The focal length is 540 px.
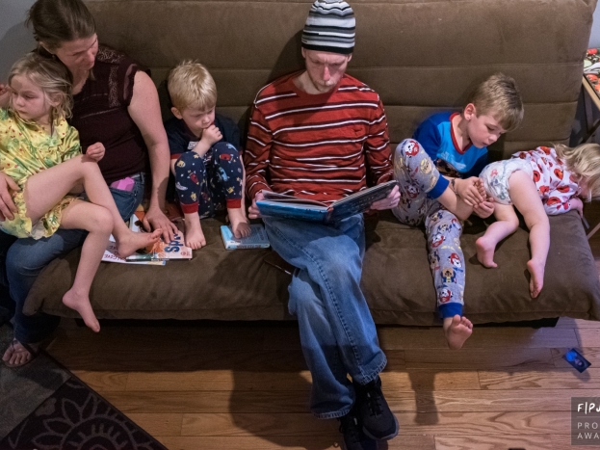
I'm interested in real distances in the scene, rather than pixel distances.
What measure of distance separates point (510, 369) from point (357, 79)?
1.13 metres

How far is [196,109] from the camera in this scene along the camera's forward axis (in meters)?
1.74

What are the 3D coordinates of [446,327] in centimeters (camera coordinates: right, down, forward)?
(44, 31, 162)

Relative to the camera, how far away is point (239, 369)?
1.89 meters

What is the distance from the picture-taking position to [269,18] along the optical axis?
1.78 metres

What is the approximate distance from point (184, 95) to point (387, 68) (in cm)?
68

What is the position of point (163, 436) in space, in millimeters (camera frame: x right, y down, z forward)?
(-435, 674, 1722)

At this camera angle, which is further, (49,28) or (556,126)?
(556,126)

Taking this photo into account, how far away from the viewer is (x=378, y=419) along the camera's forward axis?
1.57 metres

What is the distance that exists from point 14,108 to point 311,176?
93 cm

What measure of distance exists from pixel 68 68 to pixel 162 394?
1.09 meters

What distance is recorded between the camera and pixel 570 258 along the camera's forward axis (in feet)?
5.55

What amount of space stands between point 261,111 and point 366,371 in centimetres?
89

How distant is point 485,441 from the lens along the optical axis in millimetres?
1697

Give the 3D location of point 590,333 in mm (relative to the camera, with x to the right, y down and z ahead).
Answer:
(1050, 393, 1958)

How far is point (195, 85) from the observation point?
171 centimetres

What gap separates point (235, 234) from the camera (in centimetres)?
180

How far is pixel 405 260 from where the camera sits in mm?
1720

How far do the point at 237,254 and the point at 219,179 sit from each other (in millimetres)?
270

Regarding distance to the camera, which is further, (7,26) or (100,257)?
(7,26)

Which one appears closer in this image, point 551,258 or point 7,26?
point 551,258
